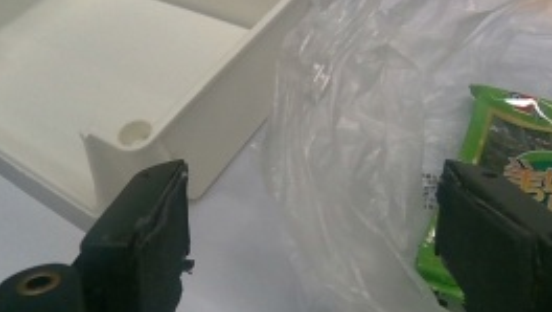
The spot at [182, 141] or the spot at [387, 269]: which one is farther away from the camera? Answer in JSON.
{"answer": "spot at [182, 141]"}
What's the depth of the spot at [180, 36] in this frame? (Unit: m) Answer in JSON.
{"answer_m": 0.374}
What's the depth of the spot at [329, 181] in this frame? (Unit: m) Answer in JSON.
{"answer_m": 0.175}
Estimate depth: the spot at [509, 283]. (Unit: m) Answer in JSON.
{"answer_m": 0.074}
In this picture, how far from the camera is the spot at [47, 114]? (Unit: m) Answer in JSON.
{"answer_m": 0.335}
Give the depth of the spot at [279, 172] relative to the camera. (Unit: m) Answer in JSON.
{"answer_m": 0.171}
